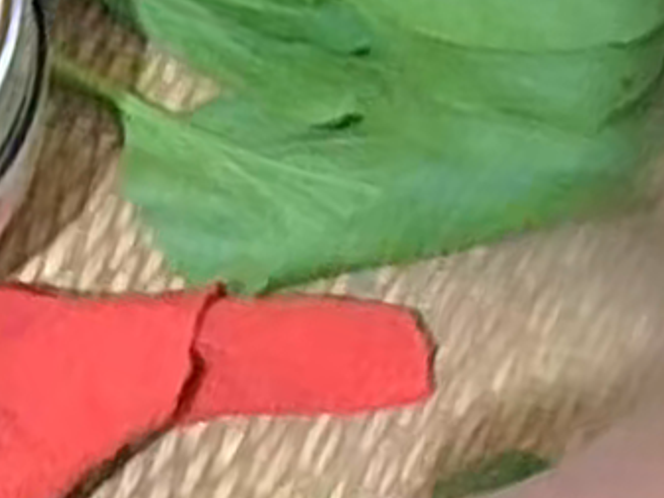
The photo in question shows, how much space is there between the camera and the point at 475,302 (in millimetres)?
415

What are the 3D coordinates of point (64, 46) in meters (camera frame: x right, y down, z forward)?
(-0.080, -0.060, 0.476)

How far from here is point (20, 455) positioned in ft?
1.163

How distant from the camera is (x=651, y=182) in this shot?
16.33 inches

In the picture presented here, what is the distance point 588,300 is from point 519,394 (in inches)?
1.22

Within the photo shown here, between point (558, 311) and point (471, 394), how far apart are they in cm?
3.1

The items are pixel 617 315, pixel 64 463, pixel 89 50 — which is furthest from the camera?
pixel 89 50

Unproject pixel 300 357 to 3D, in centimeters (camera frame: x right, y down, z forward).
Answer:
(-0.8, 2.7, 38.9)

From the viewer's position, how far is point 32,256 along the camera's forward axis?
44.2 cm

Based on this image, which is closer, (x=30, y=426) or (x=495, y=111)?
(x=30, y=426)

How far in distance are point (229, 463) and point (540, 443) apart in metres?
0.083

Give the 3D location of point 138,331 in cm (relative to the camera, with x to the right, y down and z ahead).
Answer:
(-4.6, 2.0, 37.7)

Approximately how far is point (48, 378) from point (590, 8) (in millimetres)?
168

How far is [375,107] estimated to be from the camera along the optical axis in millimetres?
432

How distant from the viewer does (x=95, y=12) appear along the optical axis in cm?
46.7

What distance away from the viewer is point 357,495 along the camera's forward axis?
39.1 centimetres

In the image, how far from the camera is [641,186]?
0.415m

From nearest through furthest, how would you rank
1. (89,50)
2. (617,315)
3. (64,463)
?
(64,463) < (617,315) < (89,50)

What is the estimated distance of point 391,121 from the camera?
431 millimetres

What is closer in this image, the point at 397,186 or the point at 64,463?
the point at 64,463

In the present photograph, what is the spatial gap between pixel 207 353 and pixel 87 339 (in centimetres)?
2.9

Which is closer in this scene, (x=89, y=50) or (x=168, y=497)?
(x=168, y=497)

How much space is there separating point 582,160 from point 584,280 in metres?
0.034
